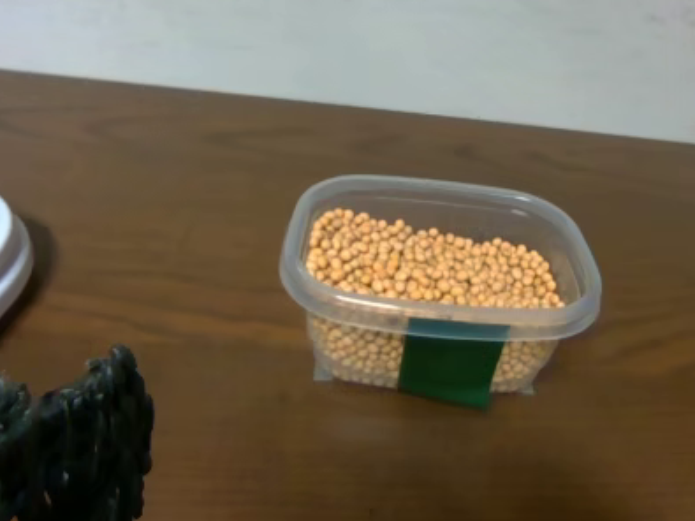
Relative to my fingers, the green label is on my right.
